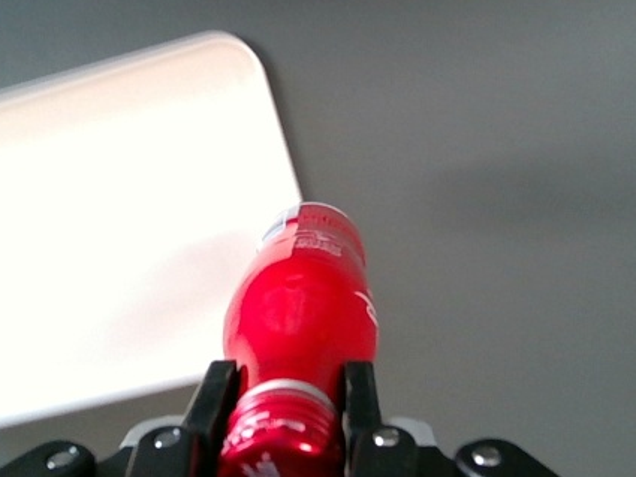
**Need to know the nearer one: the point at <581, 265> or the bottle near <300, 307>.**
the bottle near <300, 307>

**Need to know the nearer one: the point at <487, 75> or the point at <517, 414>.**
the point at <487, 75>

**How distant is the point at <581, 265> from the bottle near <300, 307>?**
roughly 0.368m

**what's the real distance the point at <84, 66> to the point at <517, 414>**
roughly 0.450m

